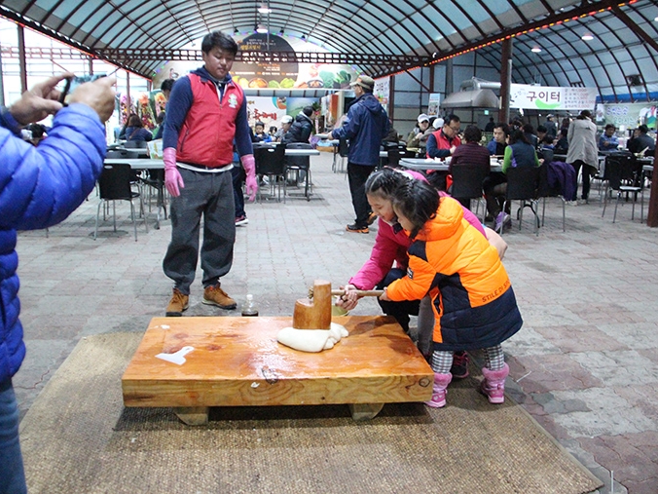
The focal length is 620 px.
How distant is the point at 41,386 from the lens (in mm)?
3353

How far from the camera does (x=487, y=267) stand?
9.79 feet

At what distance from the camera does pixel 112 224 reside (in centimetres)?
840

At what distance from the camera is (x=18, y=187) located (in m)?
1.26

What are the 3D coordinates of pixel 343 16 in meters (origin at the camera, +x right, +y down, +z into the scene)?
(0.65, -10.57, 28.22)

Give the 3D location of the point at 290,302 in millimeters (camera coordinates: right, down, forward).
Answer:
(-309, 445, 4940)

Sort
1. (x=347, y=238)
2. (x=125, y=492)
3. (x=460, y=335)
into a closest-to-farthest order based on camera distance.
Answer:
(x=125, y=492) → (x=460, y=335) → (x=347, y=238)

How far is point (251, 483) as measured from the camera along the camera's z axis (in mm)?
2467

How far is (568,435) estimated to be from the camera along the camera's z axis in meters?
2.98

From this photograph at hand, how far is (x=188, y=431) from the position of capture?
2.85 metres

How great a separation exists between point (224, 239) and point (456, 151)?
452cm

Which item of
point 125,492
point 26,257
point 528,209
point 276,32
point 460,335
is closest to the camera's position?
point 125,492

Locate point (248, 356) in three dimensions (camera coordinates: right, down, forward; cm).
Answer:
(-38, 52, 294)

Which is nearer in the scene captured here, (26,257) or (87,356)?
(87,356)

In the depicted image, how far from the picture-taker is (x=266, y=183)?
14.4m

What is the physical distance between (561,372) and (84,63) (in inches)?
1201

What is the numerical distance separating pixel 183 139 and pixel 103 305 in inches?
59.1

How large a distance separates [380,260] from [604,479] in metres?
1.63

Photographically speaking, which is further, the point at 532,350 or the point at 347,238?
the point at 347,238

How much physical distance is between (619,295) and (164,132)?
401cm

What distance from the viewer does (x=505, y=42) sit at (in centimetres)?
1497

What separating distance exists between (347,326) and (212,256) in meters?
1.58

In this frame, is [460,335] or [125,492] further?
[460,335]
